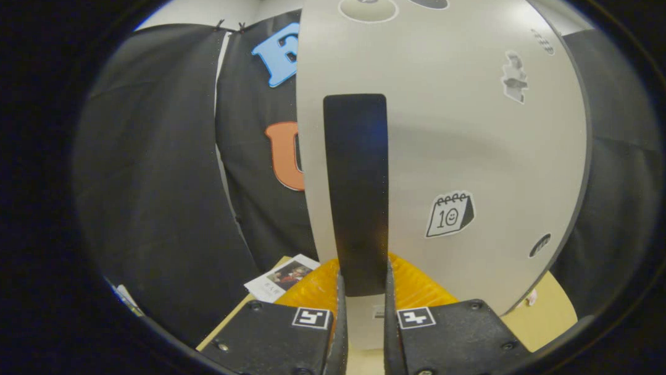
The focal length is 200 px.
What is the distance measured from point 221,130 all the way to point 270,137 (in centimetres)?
27.6

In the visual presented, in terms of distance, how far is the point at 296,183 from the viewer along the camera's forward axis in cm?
70.5

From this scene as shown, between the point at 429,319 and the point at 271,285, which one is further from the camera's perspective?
the point at 271,285

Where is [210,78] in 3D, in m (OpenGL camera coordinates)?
(-0.597, 0.561, -0.674)

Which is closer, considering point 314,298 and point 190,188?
point 314,298

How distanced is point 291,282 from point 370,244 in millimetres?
185

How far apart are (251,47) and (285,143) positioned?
0.601m

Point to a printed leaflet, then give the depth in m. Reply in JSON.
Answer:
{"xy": [283, 277], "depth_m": 0.247}

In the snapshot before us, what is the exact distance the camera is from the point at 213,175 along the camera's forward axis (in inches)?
30.10

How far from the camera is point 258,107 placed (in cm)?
69.5

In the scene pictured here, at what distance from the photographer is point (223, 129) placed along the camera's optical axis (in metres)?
0.750

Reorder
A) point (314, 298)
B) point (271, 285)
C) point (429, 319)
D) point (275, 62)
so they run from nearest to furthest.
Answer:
point (429, 319), point (314, 298), point (271, 285), point (275, 62)

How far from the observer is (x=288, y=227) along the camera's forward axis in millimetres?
758

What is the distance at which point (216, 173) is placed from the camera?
30.45 inches

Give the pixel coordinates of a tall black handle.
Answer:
(356, 194)

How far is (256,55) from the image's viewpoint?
2.159ft

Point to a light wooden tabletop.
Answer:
(555, 316)

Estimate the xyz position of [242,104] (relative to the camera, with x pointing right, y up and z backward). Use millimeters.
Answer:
(-387, 380, -710)

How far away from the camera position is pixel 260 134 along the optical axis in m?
0.712

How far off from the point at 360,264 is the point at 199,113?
0.923 meters
